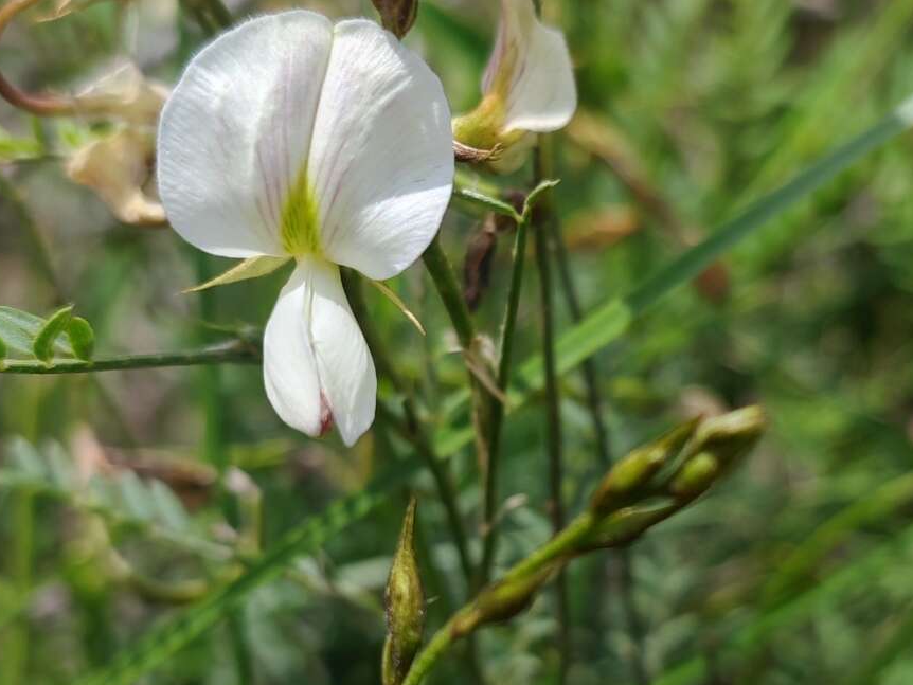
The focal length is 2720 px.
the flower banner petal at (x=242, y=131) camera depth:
0.147 metres
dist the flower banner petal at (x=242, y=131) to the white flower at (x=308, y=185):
0.005 metres
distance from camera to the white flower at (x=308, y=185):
0.149 metres
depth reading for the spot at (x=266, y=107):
0.147 metres
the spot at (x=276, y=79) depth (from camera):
0.146 metres
